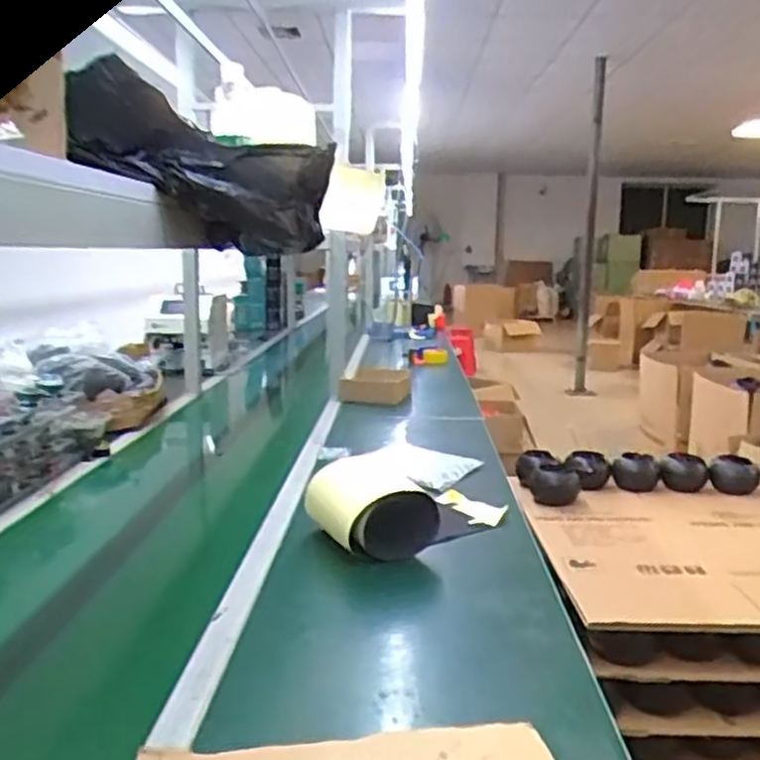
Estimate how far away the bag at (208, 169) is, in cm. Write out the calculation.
Endpoints: (65, 111), (319, 215)
Real size ≈ 26.2 cm
Size in the image = √((319 - 65)² + (215 - 111)²) = 274 px
Focal length ≈ 750 px
Distance = focal length · real size / size in the image = 750 · 26.2 / 274 = 71.7 cm
